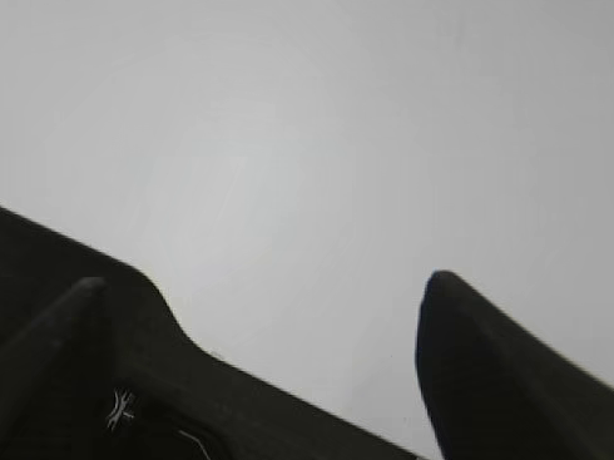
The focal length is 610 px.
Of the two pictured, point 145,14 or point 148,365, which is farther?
point 148,365

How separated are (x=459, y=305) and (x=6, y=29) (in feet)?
1.199

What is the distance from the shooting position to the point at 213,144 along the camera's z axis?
34.6 centimetres

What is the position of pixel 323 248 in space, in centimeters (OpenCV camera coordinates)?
(0.9, 1.0, 32.7)

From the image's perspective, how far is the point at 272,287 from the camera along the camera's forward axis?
32.1 cm

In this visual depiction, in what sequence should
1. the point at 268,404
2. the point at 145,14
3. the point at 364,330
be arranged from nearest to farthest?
the point at 364,330, the point at 145,14, the point at 268,404

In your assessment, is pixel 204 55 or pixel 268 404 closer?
pixel 204 55

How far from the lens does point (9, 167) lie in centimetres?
34.1

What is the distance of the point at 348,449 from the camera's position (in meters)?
0.934

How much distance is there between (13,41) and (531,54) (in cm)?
31.3

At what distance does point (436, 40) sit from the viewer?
36.8 cm

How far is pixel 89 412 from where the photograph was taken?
0.347 ft

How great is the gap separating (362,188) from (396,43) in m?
0.097

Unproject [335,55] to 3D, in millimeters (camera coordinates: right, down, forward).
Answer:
(17, -104, 365)

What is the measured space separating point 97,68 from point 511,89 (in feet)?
0.802

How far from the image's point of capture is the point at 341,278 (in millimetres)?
322

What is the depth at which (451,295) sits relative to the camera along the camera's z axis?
109 millimetres

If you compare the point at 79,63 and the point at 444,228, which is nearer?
the point at 444,228

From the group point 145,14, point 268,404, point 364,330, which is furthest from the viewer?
point 268,404

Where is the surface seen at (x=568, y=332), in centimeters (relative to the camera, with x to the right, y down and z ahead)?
(12.8, 5.0, 31.5)

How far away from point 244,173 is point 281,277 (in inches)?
2.47

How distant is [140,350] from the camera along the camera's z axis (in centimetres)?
96.1
